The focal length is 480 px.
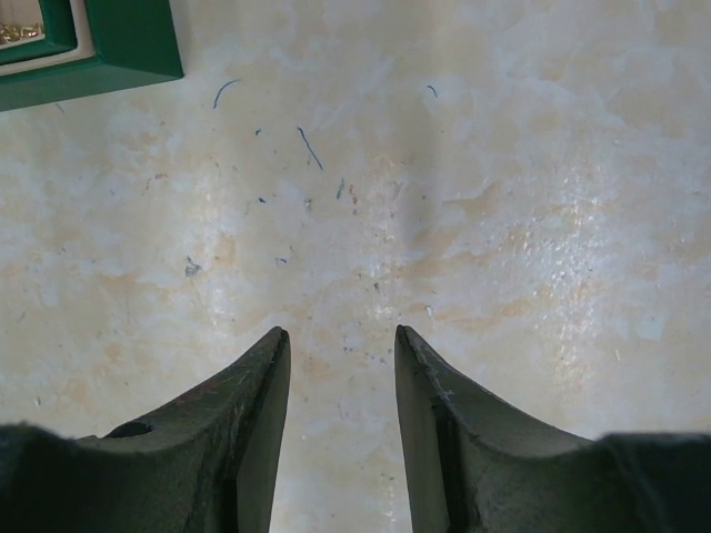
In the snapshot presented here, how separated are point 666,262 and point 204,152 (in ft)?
0.773

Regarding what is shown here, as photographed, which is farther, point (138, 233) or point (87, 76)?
point (138, 233)

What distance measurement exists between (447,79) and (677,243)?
129 millimetres

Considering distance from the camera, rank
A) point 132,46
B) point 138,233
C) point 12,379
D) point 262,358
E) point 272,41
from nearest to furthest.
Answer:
point 262,358 < point 132,46 < point 272,41 < point 138,233 < point 12,379

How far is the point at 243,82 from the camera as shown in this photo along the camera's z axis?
245 mm

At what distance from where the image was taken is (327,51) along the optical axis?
232mm

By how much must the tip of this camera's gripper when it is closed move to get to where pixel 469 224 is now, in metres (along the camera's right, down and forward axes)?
(0.060, -0.042, 0.087)

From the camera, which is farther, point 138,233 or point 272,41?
point 138,233

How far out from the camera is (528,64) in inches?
8.36

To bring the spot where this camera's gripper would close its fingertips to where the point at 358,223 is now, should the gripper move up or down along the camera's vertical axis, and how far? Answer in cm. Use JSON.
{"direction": "up", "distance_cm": 4.4}

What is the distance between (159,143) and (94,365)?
15.8cm

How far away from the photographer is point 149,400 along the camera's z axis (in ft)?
1.029

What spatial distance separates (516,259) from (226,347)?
173 mm

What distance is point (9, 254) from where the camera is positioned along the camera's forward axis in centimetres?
31.1

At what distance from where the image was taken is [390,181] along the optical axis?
9.46 inches

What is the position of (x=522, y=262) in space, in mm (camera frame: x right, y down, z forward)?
(82, -2, 235)

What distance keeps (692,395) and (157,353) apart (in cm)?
29.8

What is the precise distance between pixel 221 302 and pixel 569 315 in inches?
7.45

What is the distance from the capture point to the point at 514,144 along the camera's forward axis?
0.729 feet

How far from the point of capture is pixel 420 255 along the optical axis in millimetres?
246

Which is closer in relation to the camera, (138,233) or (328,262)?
(328,262)

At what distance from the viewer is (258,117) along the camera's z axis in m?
0.248

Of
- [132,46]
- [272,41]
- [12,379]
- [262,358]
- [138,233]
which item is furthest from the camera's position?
[12,379]

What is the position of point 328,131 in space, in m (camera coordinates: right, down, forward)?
(-0.014, -0.068, 0.241)

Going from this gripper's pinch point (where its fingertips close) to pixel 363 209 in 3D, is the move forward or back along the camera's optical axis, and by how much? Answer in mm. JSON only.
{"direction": "forward", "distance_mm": 98}

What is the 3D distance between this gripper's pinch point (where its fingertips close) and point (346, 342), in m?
0.121

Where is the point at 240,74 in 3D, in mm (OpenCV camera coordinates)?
(-59, -98, 245)
